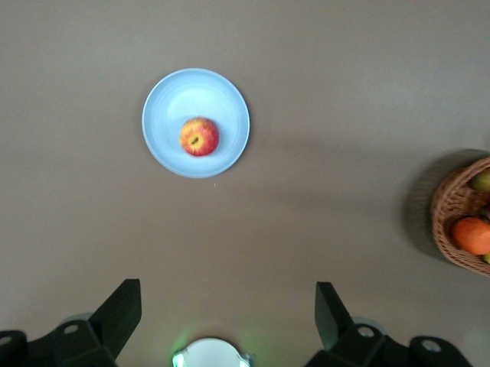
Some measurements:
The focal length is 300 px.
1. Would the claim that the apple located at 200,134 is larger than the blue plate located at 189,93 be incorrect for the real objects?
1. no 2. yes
2
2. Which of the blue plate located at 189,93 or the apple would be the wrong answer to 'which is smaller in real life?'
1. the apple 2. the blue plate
2
